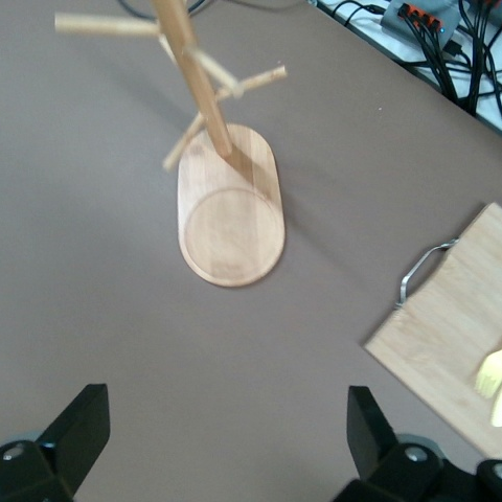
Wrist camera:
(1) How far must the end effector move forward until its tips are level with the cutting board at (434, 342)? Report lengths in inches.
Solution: about 12.0 in
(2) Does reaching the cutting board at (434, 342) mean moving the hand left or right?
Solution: right
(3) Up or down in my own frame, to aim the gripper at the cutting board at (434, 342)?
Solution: down
